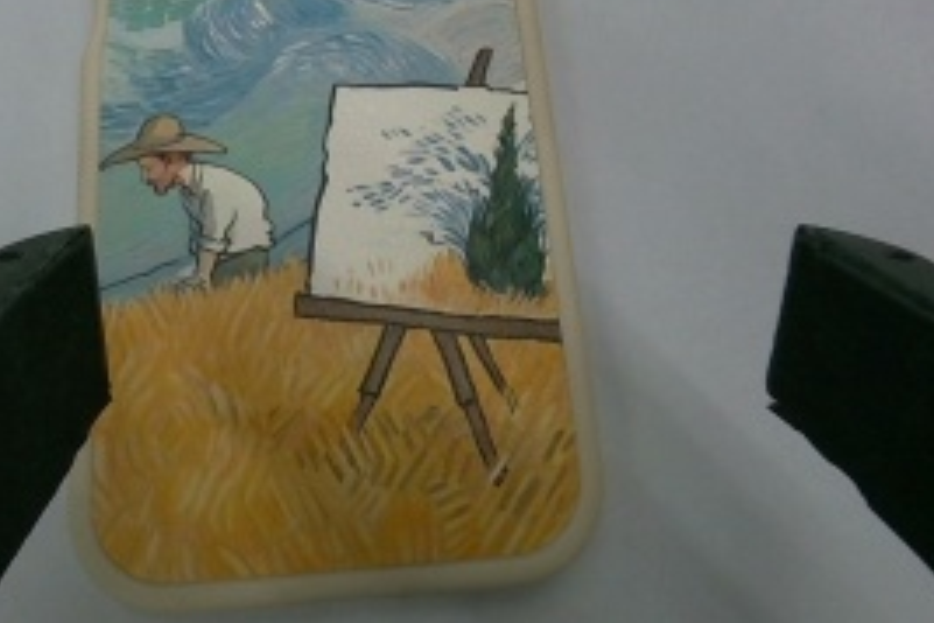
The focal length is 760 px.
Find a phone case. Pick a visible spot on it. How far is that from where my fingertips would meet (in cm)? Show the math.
Where the fingertips would meet: pixel (429, 267), depth ≈ 11.2 cm
Phone case: pixel (341, 449), depth ≈ 11.5 cm
Forward = object depth - fingertip depth = 11.5 - 11.2 = 0.3 cm
Right of the fingertips ≈ -1.3 cm
Down from the fingertips ≈ 2.8 cm
Straight-line distance = √(forward² + right² + down²) = √(0.3² + (-1.3)² + 2.8²) = 3.1 cm
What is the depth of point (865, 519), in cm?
12.4
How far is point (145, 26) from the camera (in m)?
0.14
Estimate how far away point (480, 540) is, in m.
0.11
